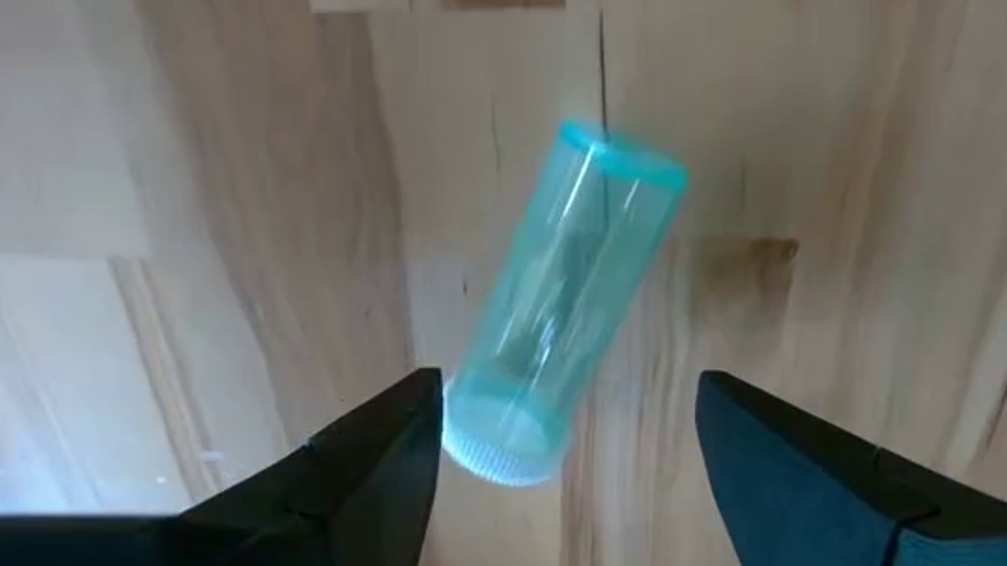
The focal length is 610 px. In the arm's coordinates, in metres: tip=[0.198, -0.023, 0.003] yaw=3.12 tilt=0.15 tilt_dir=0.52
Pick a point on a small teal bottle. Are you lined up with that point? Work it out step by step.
Small teal bottle: pixel (604, 204)
Where the gripper would land: (584, 380)
Offset right in the image ≈ 0.002 m
Offset up in the image ≈ 0.033 m
Image right, in the arm's axes = (cos(yaw), sin(yaw)) = (cos(3.12), sin(3.12)) = (-1.000, 0.022)
Image up, in the arm's axes = (-sin(yaw), cos(yaw)) = (-0.022, -1.000)
Move = offset right × image right + offset up × image up = 0.002 × (-1.000, 0.022) + 0.033 × (-0.022, -1.000) = (-0.003, -0.033) m
Target = tip + move = (0.198, -0.023) + (-0.003, -0.033) = (0.195, -0.056) m
Distance to move = √((-0.003)² + (-0.033)²) = 0.033 m
Lined up (within 0.02 m)? 0.033 ≥ 0.02, so no
